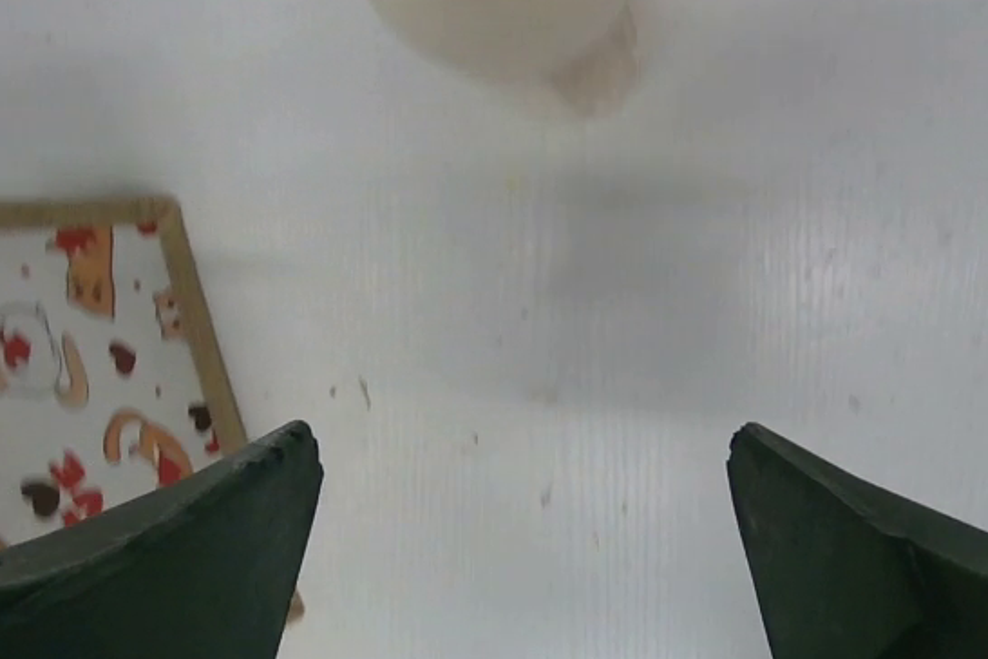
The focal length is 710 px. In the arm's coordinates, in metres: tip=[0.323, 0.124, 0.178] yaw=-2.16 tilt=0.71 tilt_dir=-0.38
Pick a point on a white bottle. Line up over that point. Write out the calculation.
White bottle: pixel (514, 0)
Going straight down, the gripper lands at: (594, 328)
Offset right in the picture ≈ -0.007 m
Offset up in the picture ≈ 0.093 m
Picture right, in the arm's axes = (cos(yaw), sin(yaw)) = (cos(-2.16), sin(-2.16)) = (-0.556, -0.831)
Picture up, in the arm's axes = (-sin(yaw), cos(yaw)) = (0.831, -0.556)
Move = offset right × picture right + offset up × picture up = -0.007 × (-0.556, -0.831) + 0.093 × (0.831, -0.556) = (0.081, -0.046) m
New position = tip + move = (0.323, 0.124) + (0.081, -0.046) = (0.404, 0.078) m
Length of the move = √(0.081² + (-0.046)²) = 0.093 m
Lined up before moving (within 0.02 m)? 0.093 ≥ 0.02, so no
